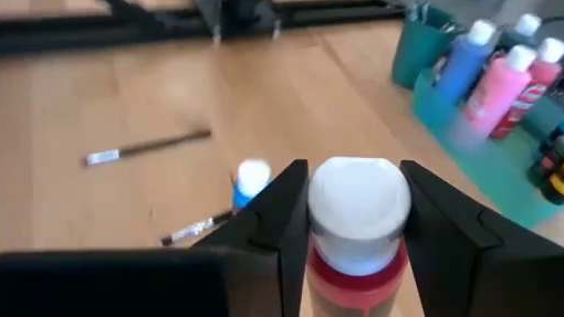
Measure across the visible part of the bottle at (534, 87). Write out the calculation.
True size ~ 15.2 cm
Opposite edges: (508, 134), (560, 41)
Apparent size = sqrt((560 - 508)**2 + (134 - 41)**2) = 107 px
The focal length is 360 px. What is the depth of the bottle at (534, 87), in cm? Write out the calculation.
Distance = focal length * true size / apparent size = 360 * 15.2 / 107 = 51.1 cm
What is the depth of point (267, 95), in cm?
52.4
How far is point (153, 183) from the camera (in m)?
0.386
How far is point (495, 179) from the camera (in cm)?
45.3
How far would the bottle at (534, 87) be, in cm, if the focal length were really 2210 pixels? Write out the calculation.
Distance = focal length * true size / apparent size = 2210 * 15.2 / 107 = 313.9 cm
